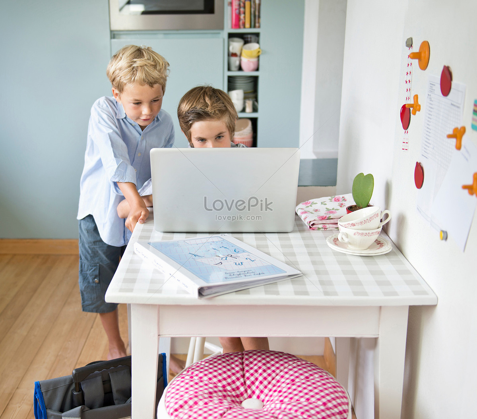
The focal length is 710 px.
Please tell me how long the white laptop is. (in feet) Round it.
=> 1
How long is the white paper on wall located at (438, 141) in actual size? (in feet) Round it.
=> 1
If I set the saucer beside the stacked teacup located at (362, 226), which one is bigger?
=> saucer
